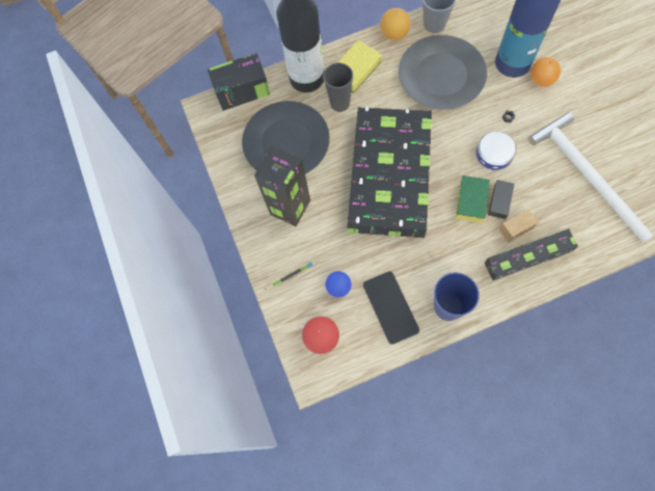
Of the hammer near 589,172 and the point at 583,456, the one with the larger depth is the point at 583,456.
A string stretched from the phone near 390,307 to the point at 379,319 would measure 0.03 m.
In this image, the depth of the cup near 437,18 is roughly 1.39 m.
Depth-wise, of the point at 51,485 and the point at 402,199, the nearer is the point at 402,199.
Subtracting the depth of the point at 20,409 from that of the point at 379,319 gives -0.80 m.
